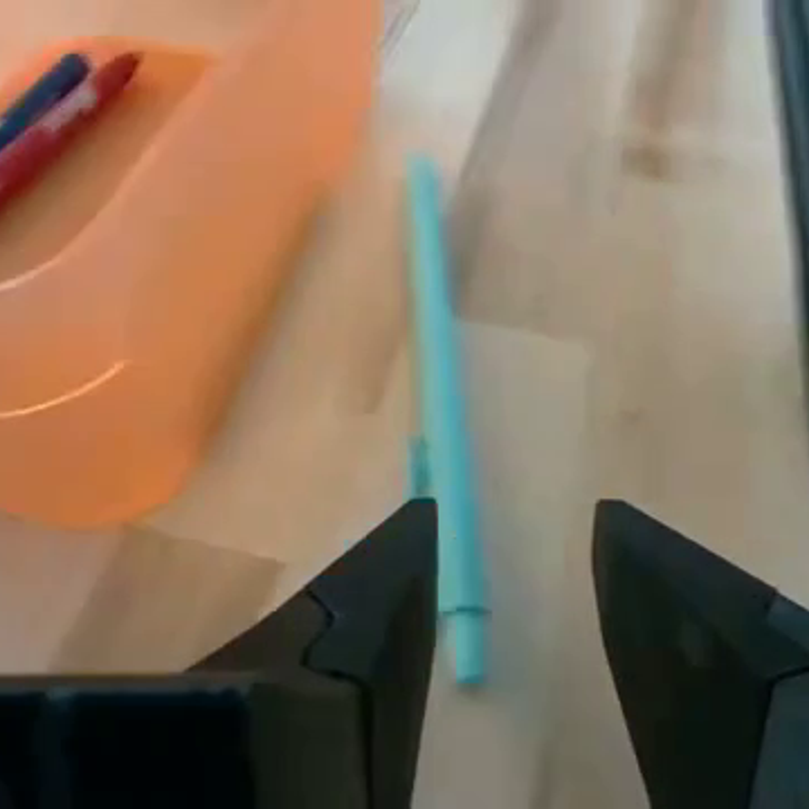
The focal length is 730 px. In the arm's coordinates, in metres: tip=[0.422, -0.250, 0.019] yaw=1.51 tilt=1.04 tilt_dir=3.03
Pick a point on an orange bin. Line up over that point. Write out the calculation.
Orange bin: pixel (207, 315)
Where the gripper would land: (504, 620)
Gap right in the image ~ -0.060 m
Gap up in the image ~ 0.051 m
Image right, in the arm's axes = (cos(yaw), sin(yaw)) = (cos(1.51), sin(1.51)) = (0.061, 0.998)
Image up, in the arm's axes = (-sin(yaw), cos(yaw)) = (-0.998, 0.061)
Move = gap right * image right + gap up * image up = -0.060 * (0.061, 0.998) + 0.051 * (-0.998, 0.061) = (-0.055, -0.057) m
Goal = tip + move = (0.422, -0.250) + (-0.055, -0.057) = (0.367, -0.307) m
Distance to move = sqrt((-0.055)**2 + (-0.057)**2) = 0.079 m
Lined up already (within 0.02 m)? 0.079 >= 0.02, so no
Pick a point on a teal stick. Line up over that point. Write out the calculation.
Teal stick: pixel (439, 405)
Where the gripper would land: (504, 620)
Gap right in the image ~ -0.014 m
Gap up in the image ~ 0.045 m
Image right, in the arm's axes = (cos(yaw), sin(yaw)) = (cos(1.51), sin(1.51)) = (0.061, 0.998)
Image up, in the arm's axes = (-sin(yaw), cos(yaw)) = (-0.998, 0.061)
Move = gap right * image right + gap up * image up = -0.014 * (0.061, 0.998) + 0.045 * (-0.998, 0.061) = (-0.046, -0.011) m
Goal = tip + move = (0.422, -0.250) + (-0.046, -0.011) = (0.376, -0.261) m
Distance to move = sqrt((-0.046)**2 + (-0.011)**2) = 0.047 m
Lined up already (within 0.02 m)? 0.047 >= 0.02, so no
